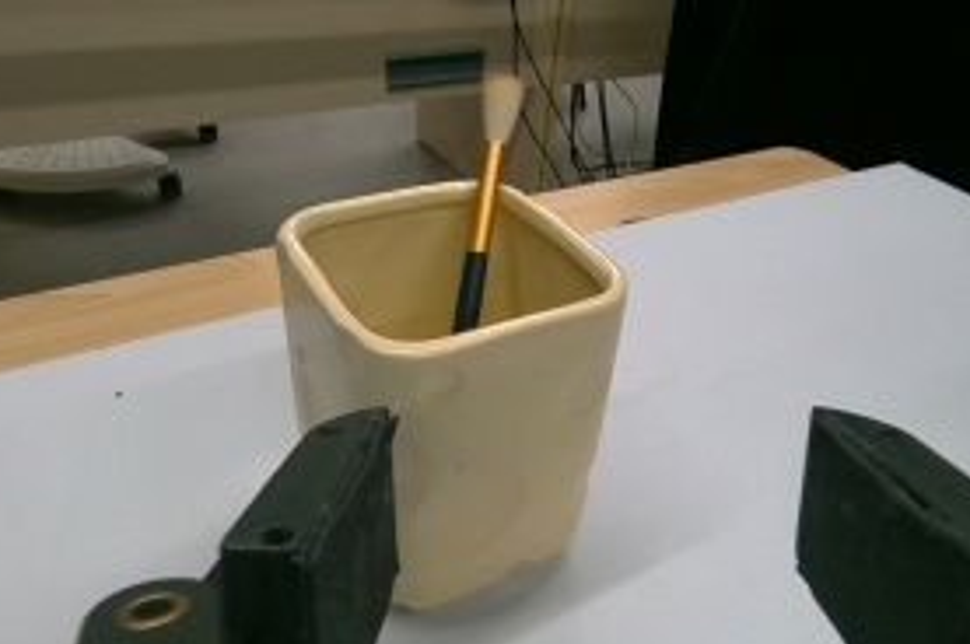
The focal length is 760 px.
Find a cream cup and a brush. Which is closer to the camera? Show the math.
Cream cup: pixel (456, 397), depth ~ 18.7 cm
Brush: pixel (477, 218), depth ~ 24.1 cm
Compare the depths: 18.7 < 24.1
Answer: cream cup
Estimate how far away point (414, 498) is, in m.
0.205
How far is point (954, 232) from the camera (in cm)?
52.1
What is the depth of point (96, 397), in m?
0.315
